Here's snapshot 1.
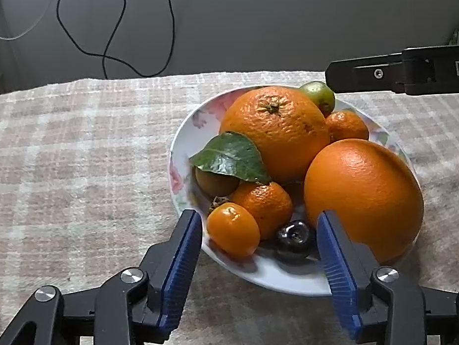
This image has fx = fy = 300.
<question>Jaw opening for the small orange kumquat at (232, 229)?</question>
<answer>Roughly 1.2 inches.</answer>
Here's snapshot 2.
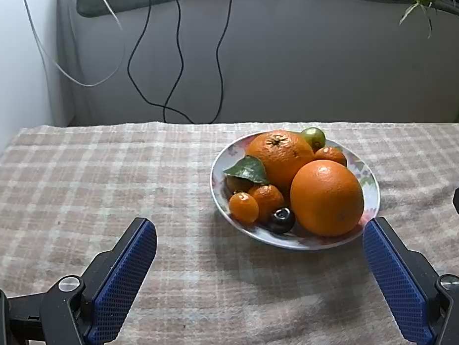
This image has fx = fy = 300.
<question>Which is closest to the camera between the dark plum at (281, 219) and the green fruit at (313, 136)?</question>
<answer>The dark plum.</answer>
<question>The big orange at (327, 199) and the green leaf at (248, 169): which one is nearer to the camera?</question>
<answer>The big orange.</answer>
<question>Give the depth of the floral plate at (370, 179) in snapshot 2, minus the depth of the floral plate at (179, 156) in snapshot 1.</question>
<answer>5.2 inches.</answer>
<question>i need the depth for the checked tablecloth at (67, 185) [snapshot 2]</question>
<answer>Roughly 12.1 inches.</answer>
